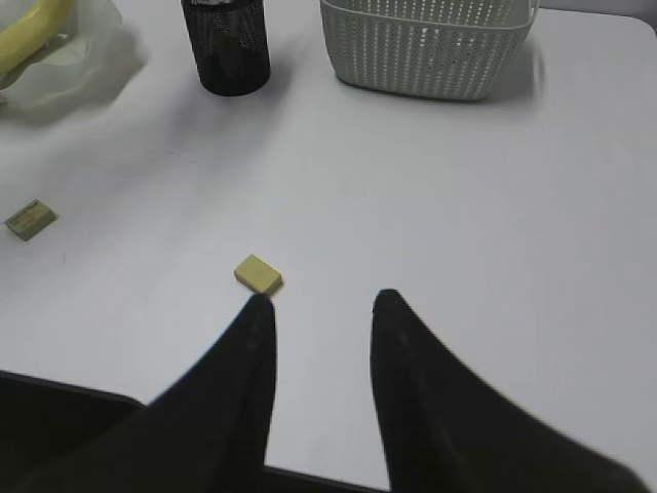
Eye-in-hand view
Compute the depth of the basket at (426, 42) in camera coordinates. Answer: Approx. 0.466 m.
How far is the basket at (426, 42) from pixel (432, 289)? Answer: Approx. 0.232 m.
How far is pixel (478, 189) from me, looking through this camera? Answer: Approx. 0.449 m.
